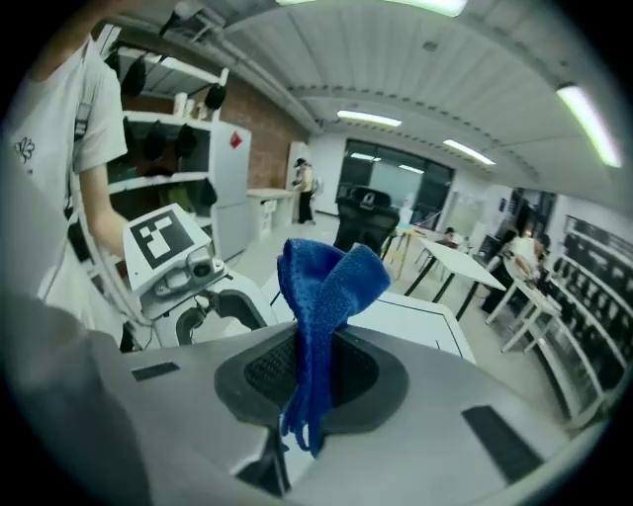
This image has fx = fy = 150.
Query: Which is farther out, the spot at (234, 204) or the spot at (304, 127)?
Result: The spot at (304, 127).
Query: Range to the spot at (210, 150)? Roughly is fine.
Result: ~0.9 m.
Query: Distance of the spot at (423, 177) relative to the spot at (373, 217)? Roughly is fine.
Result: ~4.1 m.
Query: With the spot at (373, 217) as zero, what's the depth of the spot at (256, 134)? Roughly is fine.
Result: ~1.0 m.
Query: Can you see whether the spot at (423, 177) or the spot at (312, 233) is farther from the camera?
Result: The spot at (423, 177).
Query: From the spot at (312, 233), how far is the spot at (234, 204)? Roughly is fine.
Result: ~1.7 m.
